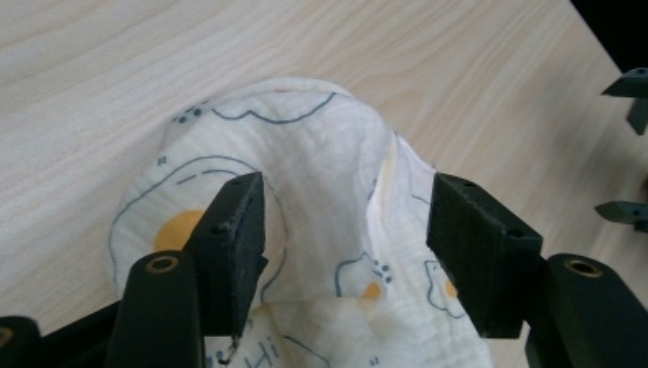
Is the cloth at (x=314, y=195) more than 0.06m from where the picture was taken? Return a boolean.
True

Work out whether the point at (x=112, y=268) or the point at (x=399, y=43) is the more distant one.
The point at (x=399, y=43).

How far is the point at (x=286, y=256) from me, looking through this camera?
Around 0.12m.

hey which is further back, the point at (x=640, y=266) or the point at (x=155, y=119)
The point at (x=640, y=266).

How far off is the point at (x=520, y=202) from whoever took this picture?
Around 0.24m.

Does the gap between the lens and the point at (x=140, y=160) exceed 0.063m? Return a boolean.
True

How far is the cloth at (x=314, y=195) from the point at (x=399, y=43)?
Around 0.15m.

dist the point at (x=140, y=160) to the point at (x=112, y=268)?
Around 0.05m.

